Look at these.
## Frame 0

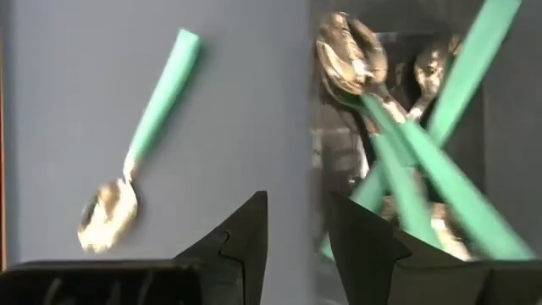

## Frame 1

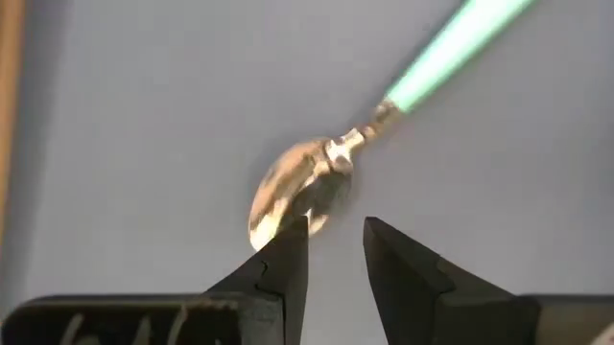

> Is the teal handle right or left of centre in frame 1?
right
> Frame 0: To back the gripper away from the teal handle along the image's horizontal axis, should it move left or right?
right
